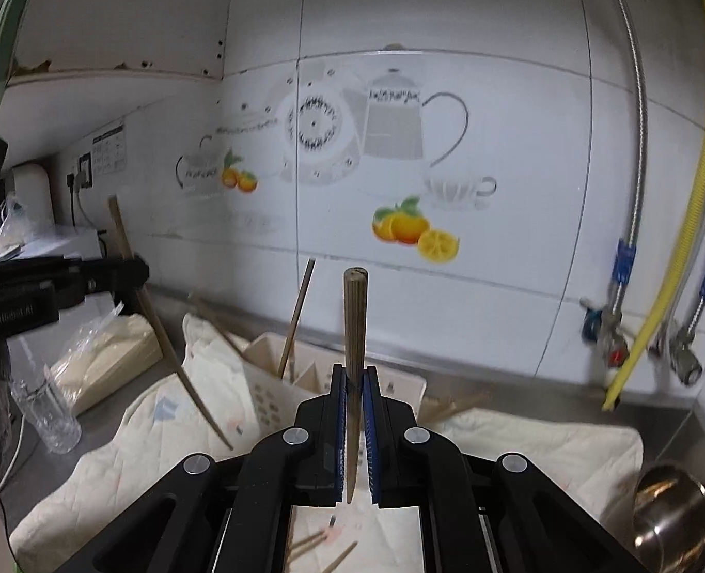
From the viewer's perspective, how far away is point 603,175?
23.9 centimetres

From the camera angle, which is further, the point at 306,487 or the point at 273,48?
the point at 273,48

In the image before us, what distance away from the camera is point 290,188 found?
38.0cm

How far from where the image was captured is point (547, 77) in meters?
0.225

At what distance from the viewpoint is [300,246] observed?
40.6 cm

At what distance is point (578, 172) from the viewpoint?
0.251m

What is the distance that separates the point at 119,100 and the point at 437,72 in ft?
1.440

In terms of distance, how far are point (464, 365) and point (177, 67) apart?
20.40 inches

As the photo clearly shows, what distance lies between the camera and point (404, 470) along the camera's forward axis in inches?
2.70

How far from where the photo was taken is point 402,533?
0.874ft

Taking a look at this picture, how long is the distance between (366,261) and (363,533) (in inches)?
12.47

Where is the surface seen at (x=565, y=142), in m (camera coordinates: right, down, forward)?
(0.216, -0.148, 0.245)

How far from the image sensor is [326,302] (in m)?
0.424

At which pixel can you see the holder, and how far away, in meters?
(268, 387), 0.314 meters

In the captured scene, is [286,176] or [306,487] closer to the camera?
[306,487]

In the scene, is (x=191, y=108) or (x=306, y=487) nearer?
(x=306, y=487)

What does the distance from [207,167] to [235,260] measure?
0.489 ft

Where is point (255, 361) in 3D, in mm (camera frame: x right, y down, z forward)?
(-109, 85, 341)

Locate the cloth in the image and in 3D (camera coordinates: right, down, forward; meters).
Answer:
[531, 439], at (0.236, 0.198, 0.334)
